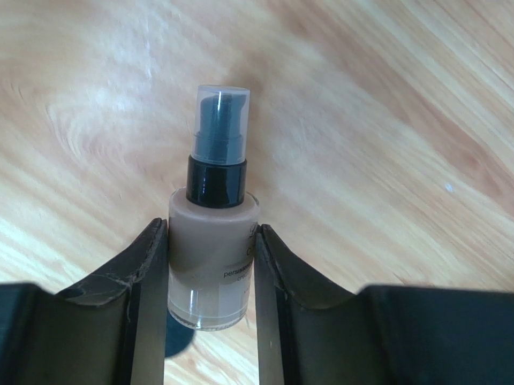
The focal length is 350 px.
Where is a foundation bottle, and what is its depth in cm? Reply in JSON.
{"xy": [212, 207], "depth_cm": 12.8}
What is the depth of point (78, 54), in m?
0.149
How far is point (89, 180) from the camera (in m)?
0.172
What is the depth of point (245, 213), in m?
0.127
